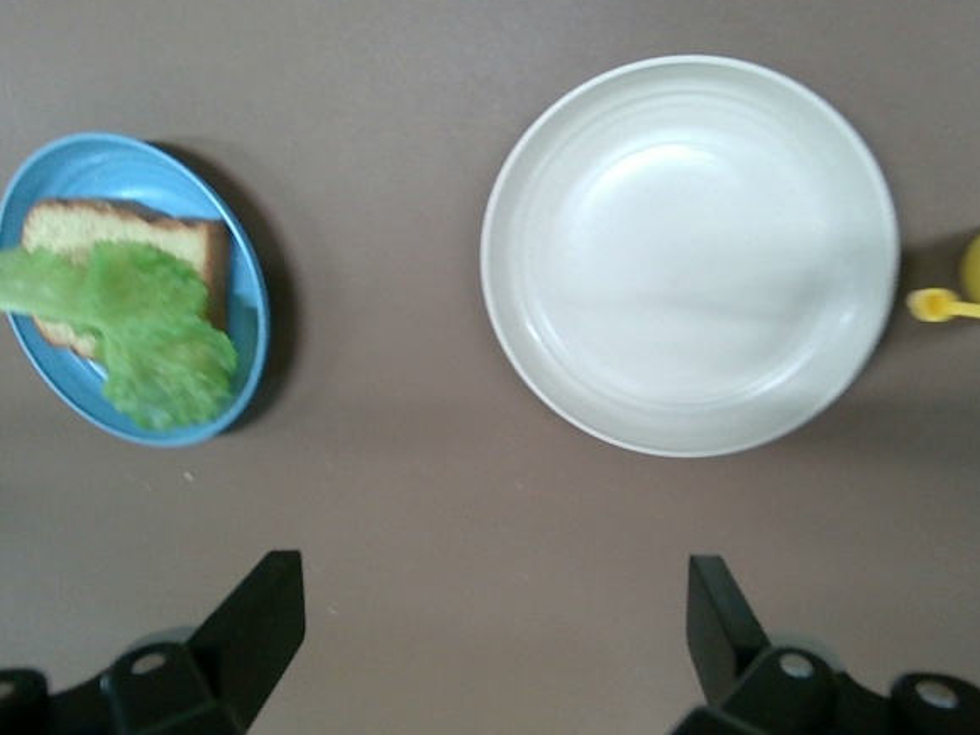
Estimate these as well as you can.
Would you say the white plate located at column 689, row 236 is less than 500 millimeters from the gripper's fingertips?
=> Yes.
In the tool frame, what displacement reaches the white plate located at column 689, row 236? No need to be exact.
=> Right 9 centimeters, up 9 centimeters, forward 18 centimeters.
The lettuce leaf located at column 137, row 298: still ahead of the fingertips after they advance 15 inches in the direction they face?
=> No.
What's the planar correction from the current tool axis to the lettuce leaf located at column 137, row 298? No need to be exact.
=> Left 23 centimeters, up 5 centimeters.
